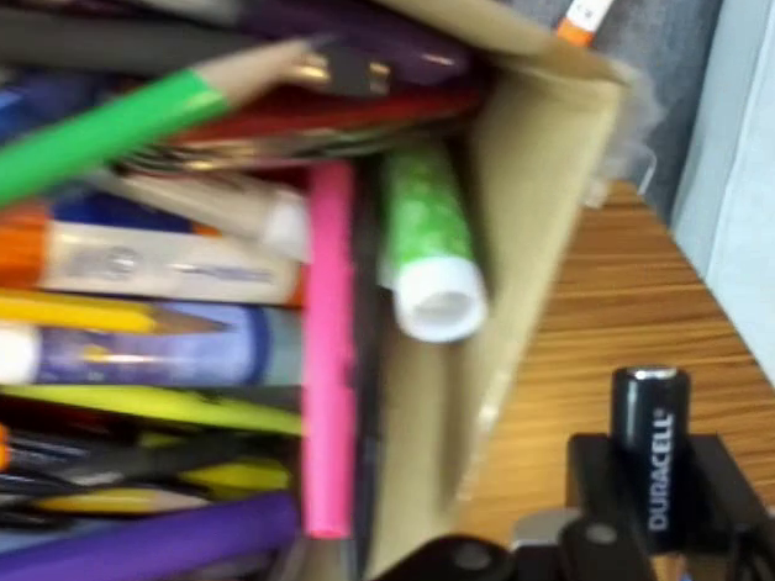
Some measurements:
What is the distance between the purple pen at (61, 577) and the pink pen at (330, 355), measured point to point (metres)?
That's roughly 0.09 m.
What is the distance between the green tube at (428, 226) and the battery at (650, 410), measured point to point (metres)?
That's roughly 0.08 m.
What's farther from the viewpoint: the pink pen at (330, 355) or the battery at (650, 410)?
The pink pen is more distant.
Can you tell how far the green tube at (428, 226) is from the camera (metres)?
The camera is 0.22 m from the green tube at (428, 226).
